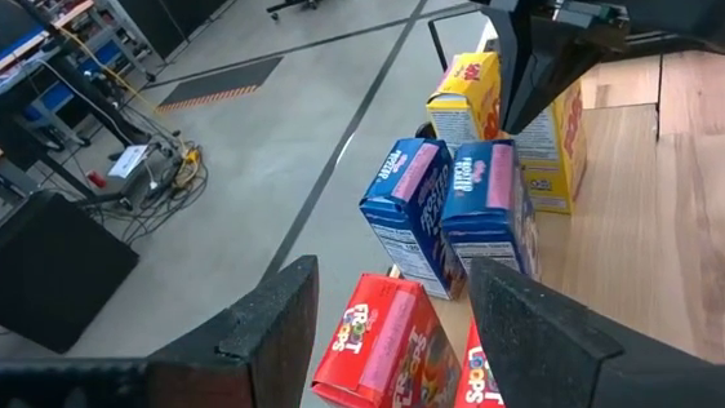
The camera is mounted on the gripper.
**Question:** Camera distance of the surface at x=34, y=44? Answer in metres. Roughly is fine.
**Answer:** 2.43 metres

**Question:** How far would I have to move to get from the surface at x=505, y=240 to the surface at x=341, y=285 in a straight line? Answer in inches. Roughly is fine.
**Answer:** 54 inches

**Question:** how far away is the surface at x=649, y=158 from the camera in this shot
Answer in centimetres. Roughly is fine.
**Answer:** 37 centimetres

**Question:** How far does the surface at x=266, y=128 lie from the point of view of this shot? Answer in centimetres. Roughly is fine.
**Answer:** 275 centimetres

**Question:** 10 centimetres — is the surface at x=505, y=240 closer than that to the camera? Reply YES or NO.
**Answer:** NO

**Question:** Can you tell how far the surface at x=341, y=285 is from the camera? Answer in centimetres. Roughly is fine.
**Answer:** 158 centimetres

